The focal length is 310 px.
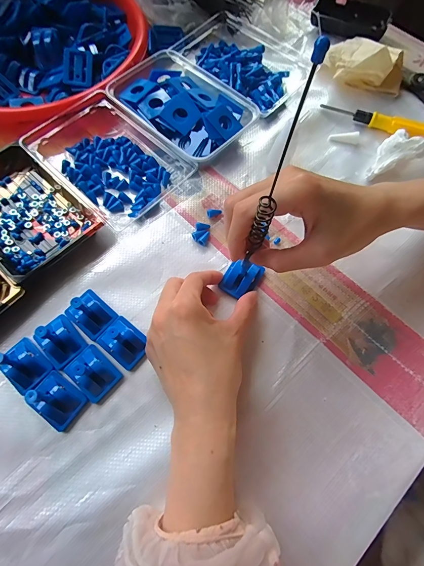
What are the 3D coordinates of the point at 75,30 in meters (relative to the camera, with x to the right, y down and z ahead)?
(-0.191, -0.353, 0.427)

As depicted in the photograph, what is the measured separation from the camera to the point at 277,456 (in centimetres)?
26.0

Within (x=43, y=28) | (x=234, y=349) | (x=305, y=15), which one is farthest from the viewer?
(x=305, y=15)

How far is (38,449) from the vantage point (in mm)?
262

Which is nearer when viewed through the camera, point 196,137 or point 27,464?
point 27,464

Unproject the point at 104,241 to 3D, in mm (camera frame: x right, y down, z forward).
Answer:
(-117, -46, 333)

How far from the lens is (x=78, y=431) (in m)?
0.269

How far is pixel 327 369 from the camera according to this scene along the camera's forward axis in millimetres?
287

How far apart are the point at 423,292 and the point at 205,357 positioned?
0.247m

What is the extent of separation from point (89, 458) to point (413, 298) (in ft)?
1.128

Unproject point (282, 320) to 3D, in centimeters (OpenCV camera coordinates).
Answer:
(7.0, 3.8, 30.5)

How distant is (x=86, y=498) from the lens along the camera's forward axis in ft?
0.811

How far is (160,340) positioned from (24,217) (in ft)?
0.740

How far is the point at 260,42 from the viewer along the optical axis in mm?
431

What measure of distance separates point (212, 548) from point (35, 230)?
329 millimetres

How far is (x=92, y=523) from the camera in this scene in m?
0.240

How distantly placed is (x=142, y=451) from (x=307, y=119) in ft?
1.389

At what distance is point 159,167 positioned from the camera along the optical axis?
0.362 meters

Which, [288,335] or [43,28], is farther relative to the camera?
[43,28]

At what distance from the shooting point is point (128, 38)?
0.429 metres

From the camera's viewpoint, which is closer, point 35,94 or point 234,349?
point 234,349

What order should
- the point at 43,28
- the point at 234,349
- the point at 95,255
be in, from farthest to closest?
the point at 43,28
the point at 95,255
the point at 234,349

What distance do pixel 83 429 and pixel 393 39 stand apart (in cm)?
67.7
